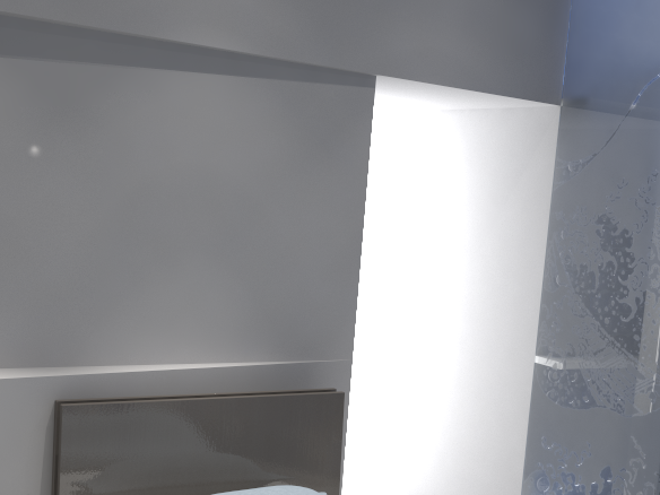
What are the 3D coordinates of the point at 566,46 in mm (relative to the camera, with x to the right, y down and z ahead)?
(1015, -858, 4299)

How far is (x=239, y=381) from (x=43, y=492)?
77 centimetres

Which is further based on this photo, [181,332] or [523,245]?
[523,245]

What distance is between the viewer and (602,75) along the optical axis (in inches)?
162

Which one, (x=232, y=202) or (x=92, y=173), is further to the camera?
(x=232, y=202)

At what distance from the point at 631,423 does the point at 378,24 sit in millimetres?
1834

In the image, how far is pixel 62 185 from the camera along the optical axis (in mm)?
3292

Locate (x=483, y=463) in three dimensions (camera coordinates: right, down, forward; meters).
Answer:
(0.73, 1.03, 4.68)

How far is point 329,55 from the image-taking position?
3.70 meters

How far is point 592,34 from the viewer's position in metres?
4.17

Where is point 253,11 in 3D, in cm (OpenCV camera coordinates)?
(-26, -81, 352)

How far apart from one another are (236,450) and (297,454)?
0.24 meters

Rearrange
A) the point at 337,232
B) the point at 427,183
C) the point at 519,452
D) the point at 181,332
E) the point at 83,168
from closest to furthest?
1. the point at 83,168
2. the point at 181,332
3. the point at 337,232
4. the point at 519,452
5. the point at 427,183

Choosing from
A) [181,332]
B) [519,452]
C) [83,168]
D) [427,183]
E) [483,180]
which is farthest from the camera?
[427,183]

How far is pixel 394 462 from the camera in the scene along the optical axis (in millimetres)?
5310

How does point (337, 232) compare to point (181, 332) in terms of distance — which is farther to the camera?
point (337, 232)

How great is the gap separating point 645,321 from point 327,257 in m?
1.27

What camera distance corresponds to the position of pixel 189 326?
3557 mm

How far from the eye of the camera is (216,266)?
3.59m

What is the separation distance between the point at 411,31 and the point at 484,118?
1019 mm

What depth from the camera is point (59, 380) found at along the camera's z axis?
3201mm

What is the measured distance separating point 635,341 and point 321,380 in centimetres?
125

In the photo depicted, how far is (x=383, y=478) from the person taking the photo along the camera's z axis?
539 centimetres
